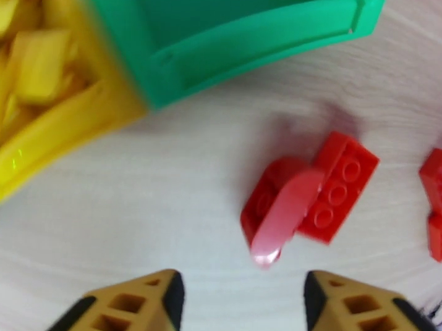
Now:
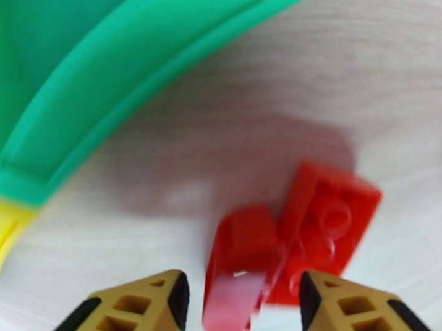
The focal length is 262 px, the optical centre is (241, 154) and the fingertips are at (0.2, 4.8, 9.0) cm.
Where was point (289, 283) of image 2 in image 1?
[314, 217]
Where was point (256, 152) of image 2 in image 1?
[305, 118]
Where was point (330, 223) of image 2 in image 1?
[349, 169]
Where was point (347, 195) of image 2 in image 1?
[360, 155]
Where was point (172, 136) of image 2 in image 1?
[255, 94]
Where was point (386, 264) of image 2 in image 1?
[365, 230]
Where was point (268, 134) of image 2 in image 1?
[315, 109]
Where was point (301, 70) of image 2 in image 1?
[340, 76]
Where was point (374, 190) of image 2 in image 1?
[374, 156]
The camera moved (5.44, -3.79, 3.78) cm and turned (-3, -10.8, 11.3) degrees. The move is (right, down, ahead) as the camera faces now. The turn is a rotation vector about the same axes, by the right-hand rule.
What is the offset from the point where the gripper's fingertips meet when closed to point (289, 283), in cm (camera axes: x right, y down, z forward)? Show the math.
Match in image 1: (314, 217)
Lens distortion: too large to triangulate
Estimated depth ≈ 9.4 cm
Right of the camera ≈ 1.9 cm
Down from the camera ≈ 5.2 cm
Offset = (right, down, depth) − fingertips = (1.9, 5.2, 9.4) − (0.2, 4.8, 9.0) = (1.7, 0.4, 0.4) cm
Between the fingers? yes
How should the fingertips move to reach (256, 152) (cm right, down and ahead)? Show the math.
Match in image 1: (305, 118)
Lens distortion: small
With the camera's turn undone = (305, 118) rotated by (3, 10.8, -11.3) degrees = (351, 83)
Parallax in x = 351 − 256 = 95 px
Pixels from centre = 351 − 241 = 110 px
Depth = (focal length × move right − pixels from centre × move ahead) ÷ parallax = (262 × 5.44 − 110 × 3.78) ÷ 95 = (1425.28 − 415.8) ÷ 95 = 1009.48 ÷ 95 = 10.6 cm
Right of the camera = (x − centre x) × depth ÷ focal length = (256 − 241) × 10.6 ÷ 262 = 0.6 cm
Down from the camera = (y − centre y) × depth ÷ focal length = (152 − 154) × 10.6 ÷ 262 = -0.1 cm
Offset = (right, down, depth) − fingertips = (0.6, -0.1, 10.6) − (0.2, 4.8, 9.0) = (0.4, -4.9, 1.6) cm
Between the fingers? no
